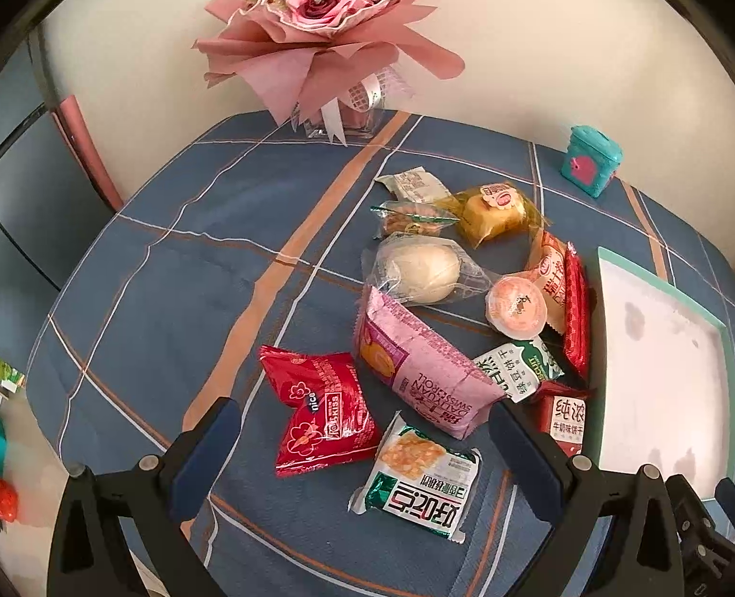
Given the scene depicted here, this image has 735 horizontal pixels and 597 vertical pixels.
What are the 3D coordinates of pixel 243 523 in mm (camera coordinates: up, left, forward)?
(-150, 84, 141)

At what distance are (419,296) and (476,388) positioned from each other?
3.18 inches

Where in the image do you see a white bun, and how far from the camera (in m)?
(419, 272), 0.196 m

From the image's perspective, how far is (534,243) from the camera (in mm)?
234

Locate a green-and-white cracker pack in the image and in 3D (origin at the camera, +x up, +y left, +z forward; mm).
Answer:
[419, 485], at (-104, -29, 138)

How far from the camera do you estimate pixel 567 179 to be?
1.100 feet

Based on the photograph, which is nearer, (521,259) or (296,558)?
(296,558)

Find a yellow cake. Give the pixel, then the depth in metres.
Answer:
[496,210], 0.243 metres

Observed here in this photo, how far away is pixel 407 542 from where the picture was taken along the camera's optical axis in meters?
0.134

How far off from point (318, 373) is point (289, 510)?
0.098 m

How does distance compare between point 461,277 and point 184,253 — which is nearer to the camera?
point 461,277

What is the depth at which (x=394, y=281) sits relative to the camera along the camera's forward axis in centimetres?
19.4

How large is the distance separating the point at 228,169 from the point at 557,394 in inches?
18.70

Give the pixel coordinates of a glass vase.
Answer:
(359,121)

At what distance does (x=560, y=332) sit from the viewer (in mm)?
188

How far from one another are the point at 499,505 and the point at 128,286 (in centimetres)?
41.8

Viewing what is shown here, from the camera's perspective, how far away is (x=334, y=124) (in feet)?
1.044

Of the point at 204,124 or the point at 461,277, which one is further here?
the point at 204,124

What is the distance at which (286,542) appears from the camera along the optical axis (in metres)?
0.135

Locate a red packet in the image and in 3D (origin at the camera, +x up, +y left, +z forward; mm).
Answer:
[324, 413], at (-61, 23, 148)

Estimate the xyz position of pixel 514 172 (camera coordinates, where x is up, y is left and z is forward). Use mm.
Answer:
(170, -194, 329)

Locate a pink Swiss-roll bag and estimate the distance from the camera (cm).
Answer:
(422,370), 15.0 cm

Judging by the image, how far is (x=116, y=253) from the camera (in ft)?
0.987
